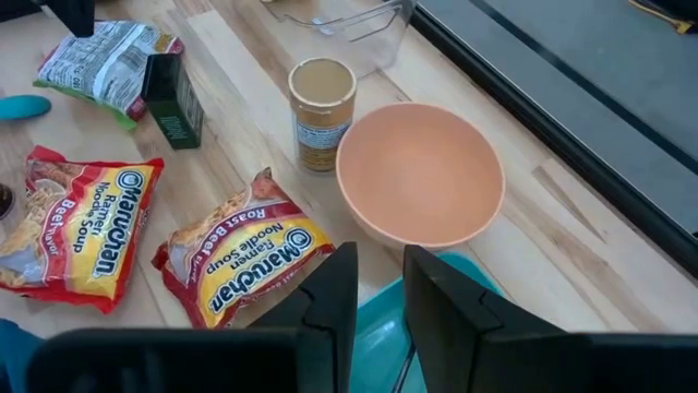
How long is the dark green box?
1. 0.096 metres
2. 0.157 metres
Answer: 1. 0.096 metres
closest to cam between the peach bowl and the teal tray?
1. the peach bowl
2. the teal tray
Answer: 2. the teal tray
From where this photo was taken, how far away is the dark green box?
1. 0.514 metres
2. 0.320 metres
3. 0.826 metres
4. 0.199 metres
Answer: 2. 0.320 metres
